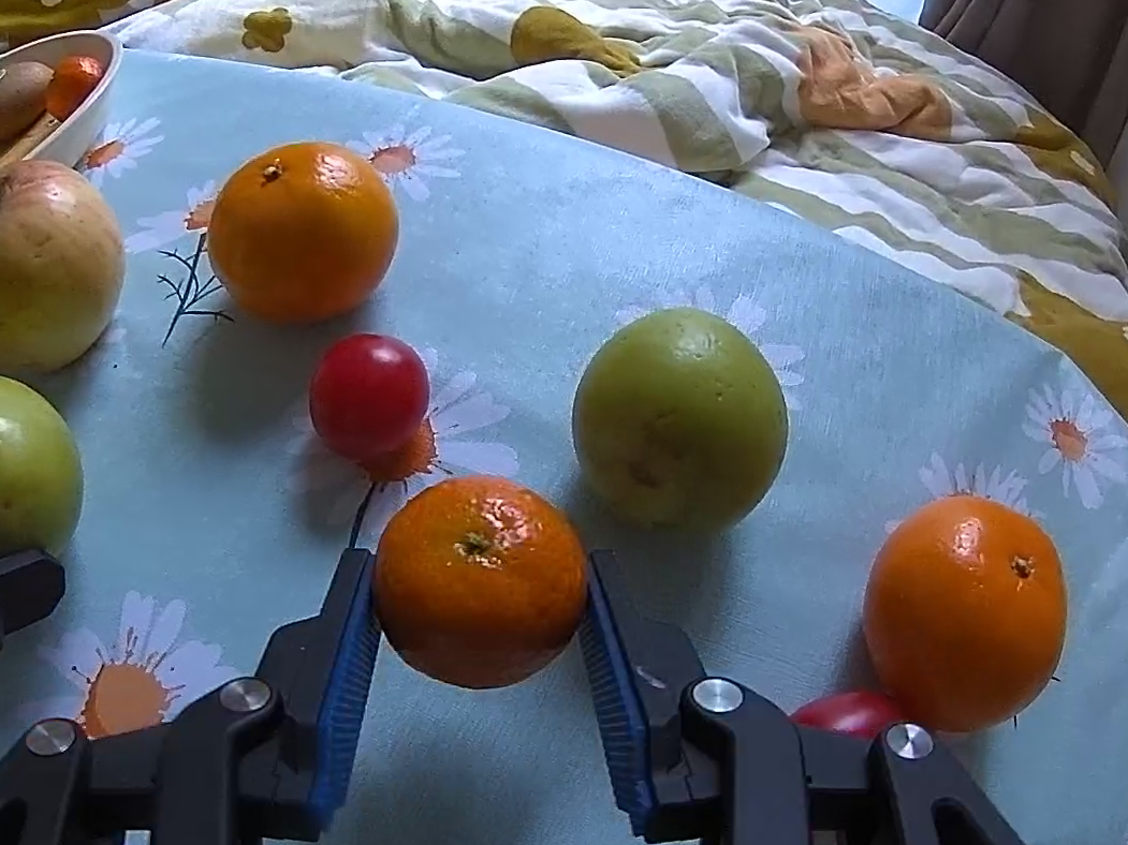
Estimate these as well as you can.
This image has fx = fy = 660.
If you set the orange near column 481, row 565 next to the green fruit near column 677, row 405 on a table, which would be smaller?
the orange
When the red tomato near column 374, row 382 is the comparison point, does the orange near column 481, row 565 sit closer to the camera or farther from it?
closer
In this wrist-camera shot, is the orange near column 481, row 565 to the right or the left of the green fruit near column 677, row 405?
left
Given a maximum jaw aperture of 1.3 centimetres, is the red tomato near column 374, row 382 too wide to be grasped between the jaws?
yes
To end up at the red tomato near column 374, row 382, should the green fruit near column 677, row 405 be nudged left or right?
left
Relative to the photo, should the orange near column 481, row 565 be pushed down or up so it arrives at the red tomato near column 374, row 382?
up
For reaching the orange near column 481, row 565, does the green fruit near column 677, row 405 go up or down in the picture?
down
